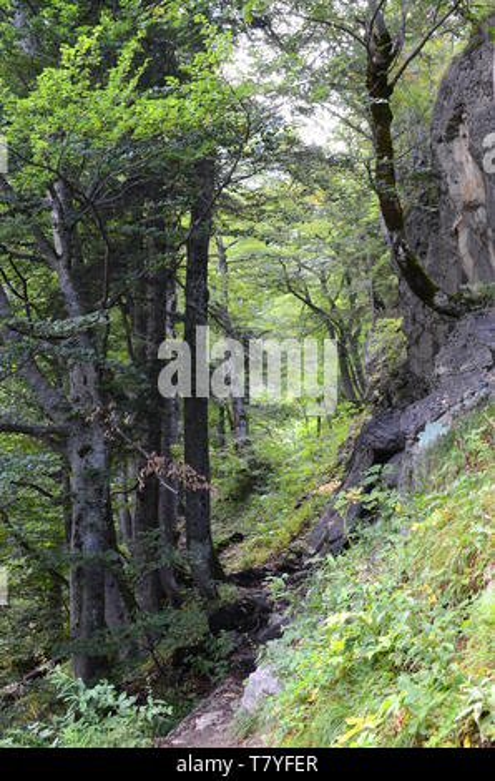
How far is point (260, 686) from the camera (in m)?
4.441
